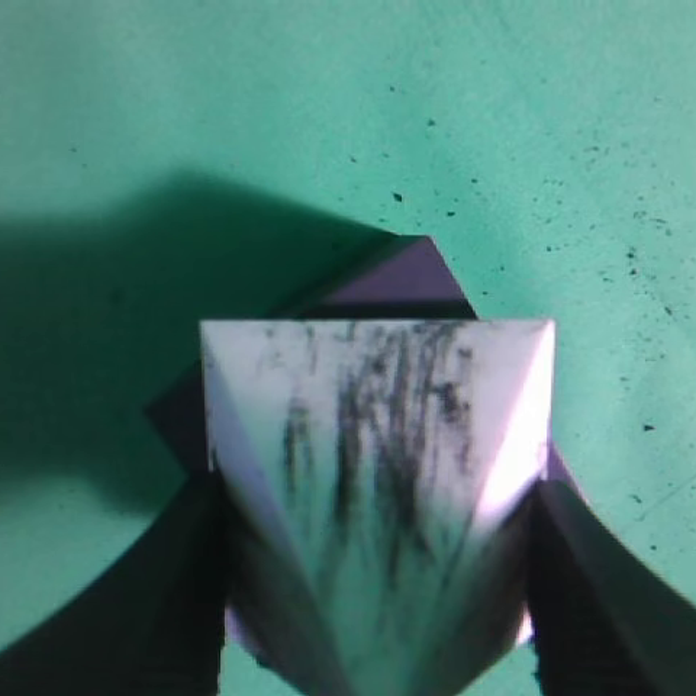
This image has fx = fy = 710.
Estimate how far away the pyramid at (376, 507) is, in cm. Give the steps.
Real size ≈ 4.2 cm
Edge pixels: (237, 507), (524, 507)
Apparent size = 524 − 237 = 287 px
Distance from the camera = focal length × real size ÷ apparent size = 710 × 4.2 ÷ 287 = 10.4 cm
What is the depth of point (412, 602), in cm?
9.8
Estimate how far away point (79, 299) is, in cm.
18.4
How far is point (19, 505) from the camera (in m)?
0.19
